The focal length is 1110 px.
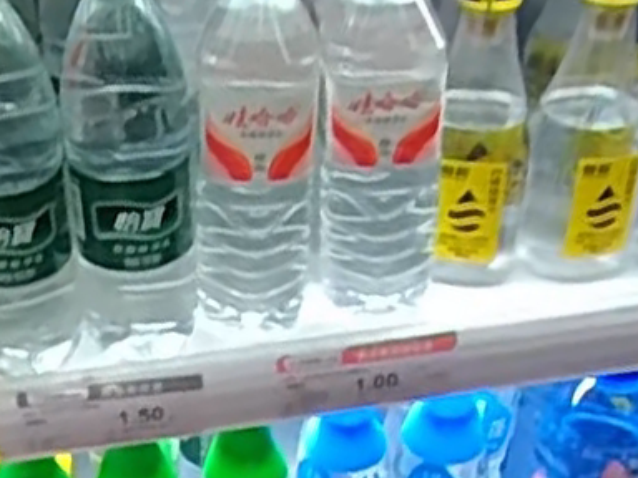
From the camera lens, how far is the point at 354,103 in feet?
1.83

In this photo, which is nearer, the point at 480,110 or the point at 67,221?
the point at 67,221

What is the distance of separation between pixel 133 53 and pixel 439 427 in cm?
32.2

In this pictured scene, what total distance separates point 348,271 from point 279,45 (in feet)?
0.46

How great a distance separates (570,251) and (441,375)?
11.0 cm

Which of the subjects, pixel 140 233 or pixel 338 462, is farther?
pixel 338 462

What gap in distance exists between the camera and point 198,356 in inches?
23.62

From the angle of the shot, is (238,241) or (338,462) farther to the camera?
(338,462)

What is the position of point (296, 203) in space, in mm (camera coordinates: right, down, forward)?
(-12, -19, 584)

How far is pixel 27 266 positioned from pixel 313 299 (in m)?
0.17

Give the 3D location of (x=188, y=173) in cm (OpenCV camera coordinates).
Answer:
(-6.7, -3.4, 56.5)

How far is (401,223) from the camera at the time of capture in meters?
0.61

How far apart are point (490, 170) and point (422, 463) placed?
207 mm

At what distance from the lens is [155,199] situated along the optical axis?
558mm

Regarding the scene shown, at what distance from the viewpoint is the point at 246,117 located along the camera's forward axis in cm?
53.7

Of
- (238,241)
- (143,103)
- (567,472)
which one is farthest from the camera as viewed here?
(567,472)

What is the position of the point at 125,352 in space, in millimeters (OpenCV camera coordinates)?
(-108, 63, 609)

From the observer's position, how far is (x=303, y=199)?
58.4cm

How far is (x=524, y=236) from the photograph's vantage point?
702mm

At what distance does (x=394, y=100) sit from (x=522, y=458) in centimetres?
42.9

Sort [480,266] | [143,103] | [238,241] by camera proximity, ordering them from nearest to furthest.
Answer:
1. [143,103]
2. [238,241]
3. [480,266]

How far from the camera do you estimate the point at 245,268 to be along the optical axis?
0.60 metres

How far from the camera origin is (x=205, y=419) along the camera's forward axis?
23.93 inches
